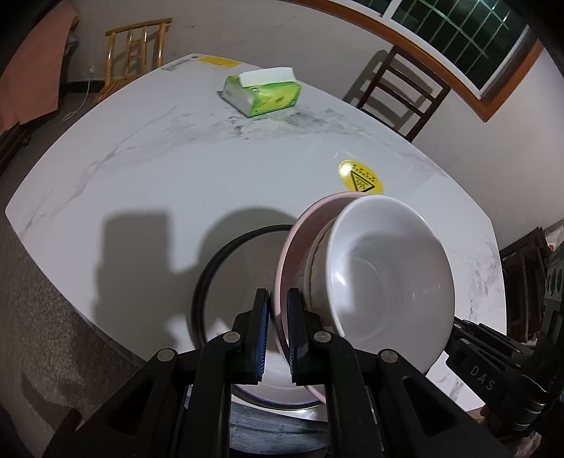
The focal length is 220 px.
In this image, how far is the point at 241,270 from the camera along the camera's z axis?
0.196m

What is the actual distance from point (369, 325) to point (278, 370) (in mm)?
97

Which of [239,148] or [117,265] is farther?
[239,148]

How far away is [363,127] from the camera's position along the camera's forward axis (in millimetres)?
477

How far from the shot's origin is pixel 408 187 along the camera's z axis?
415 millimetres

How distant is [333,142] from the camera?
396 millimetres

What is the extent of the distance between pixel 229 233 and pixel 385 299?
0.182 meters

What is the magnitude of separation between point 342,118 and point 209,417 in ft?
1.880

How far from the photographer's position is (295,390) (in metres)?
0.165

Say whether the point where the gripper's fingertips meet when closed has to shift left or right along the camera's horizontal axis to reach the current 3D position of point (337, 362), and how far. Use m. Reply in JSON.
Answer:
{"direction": "right", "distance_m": 0.019}

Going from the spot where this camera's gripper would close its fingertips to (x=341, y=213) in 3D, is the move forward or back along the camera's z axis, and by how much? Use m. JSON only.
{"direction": "back", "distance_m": 0.019}

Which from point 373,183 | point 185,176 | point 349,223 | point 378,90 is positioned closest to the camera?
point 349,223

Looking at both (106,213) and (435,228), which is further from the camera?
(435,228)

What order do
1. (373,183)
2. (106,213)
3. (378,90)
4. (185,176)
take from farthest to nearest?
(378,90)
(373,183)
(185,176)
(106,213)

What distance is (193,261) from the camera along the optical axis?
22.3 cm

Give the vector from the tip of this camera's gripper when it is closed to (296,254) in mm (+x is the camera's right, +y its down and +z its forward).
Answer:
(10, -26, 1)

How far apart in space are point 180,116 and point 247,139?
5.51 inches

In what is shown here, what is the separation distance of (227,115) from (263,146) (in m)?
0.105

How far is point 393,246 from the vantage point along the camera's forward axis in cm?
15.6

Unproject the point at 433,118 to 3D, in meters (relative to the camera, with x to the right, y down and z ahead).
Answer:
(0.851, -0.677, 0.847)

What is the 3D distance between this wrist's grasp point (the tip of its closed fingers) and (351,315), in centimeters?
6.1

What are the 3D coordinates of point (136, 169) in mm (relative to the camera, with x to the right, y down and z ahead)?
(-207, -100, 249)

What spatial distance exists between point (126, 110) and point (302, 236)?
1.460ft

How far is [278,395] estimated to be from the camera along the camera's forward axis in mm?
156

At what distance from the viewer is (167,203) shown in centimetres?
24.3

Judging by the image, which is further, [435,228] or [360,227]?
[435,228]

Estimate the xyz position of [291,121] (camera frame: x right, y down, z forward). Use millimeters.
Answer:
(21, -238, 390)
